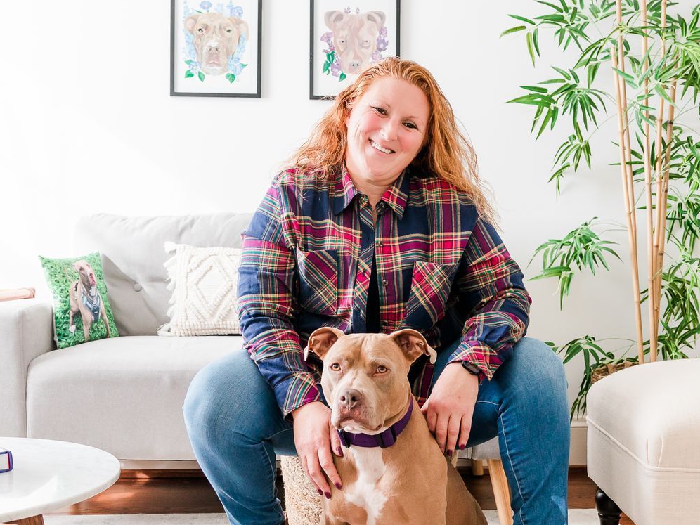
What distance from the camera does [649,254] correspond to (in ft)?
9.94

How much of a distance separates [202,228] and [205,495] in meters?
0.90

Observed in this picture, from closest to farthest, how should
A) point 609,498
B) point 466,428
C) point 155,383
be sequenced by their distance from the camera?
point 466,428 → point 609,498 → point 155,383

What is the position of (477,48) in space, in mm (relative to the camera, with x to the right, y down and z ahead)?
(475, -792, 3216)

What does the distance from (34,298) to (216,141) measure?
33.9 inches

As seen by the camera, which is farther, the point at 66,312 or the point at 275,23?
the point at 275,23

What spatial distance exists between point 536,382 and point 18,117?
2.39 meters

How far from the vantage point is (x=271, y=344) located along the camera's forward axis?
1.69 m

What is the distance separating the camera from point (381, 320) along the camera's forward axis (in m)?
1.77

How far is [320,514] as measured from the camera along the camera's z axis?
169 centimetres

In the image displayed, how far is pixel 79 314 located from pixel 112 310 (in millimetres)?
219

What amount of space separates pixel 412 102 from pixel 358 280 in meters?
0.37

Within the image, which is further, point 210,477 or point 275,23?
point 275,23

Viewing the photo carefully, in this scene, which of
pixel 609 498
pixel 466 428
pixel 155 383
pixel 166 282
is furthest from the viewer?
pixel 166 282

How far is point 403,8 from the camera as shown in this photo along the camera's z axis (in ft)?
10.6

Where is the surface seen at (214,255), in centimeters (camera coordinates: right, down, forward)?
(-44, -2, 285)

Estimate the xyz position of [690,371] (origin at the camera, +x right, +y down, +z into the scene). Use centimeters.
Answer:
(71, 23, 175)

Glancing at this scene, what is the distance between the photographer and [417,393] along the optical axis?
1.74 m

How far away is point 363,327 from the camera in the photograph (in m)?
1.75

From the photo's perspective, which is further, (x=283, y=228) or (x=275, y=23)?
(x=275, y=23)

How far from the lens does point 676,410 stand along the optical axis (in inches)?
60.5

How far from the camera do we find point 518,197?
321 cm

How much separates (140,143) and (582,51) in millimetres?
1623
